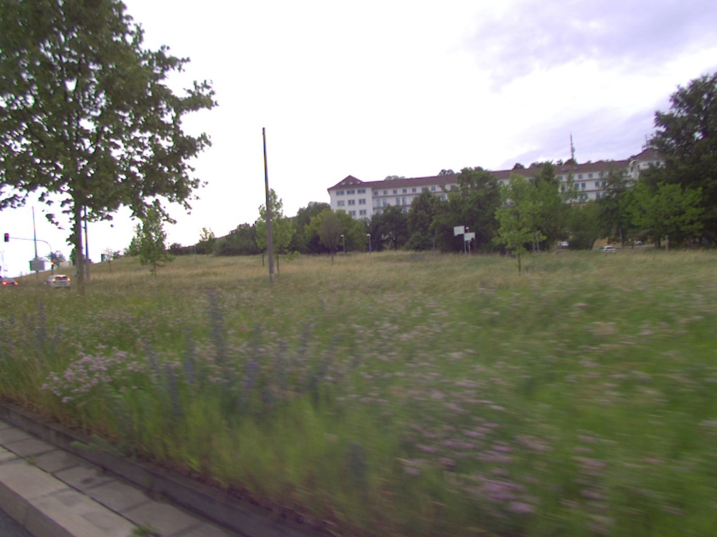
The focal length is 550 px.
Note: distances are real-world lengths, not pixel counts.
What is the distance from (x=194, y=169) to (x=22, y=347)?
10348mm

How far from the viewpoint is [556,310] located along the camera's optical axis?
5900 mm

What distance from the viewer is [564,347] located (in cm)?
479

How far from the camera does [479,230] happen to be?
68.2m

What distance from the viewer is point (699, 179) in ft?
152

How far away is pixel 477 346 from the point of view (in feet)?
16.1

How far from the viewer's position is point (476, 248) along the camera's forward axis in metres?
73.3

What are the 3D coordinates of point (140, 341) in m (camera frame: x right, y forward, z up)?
(-2.71, 6.67, -0.88)

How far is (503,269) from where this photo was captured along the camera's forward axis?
33379 millimetres

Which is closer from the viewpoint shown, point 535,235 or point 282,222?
point 535,235

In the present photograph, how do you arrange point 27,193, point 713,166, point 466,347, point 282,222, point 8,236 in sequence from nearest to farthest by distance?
point 466,347 → point 27,193 → point 282,222 → point 713,166 → point 8,236

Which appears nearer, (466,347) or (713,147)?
(466,347)

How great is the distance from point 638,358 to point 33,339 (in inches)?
246

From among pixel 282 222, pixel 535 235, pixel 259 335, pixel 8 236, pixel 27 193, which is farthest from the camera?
pixel 8 236

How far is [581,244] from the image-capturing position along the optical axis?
69.8 metres

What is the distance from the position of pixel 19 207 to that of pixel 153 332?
29.2 ft

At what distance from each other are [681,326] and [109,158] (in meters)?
11.3

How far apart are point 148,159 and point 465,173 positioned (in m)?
61.6

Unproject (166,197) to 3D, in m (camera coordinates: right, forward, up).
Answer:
(-5.03, 14.14, 1.80)

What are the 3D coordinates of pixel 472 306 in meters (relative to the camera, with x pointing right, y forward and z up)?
(1.46, 7.03, -0.47)

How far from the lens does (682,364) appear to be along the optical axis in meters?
3.78

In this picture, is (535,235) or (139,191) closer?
(139,191)

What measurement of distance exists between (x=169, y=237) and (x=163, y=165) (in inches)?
1805
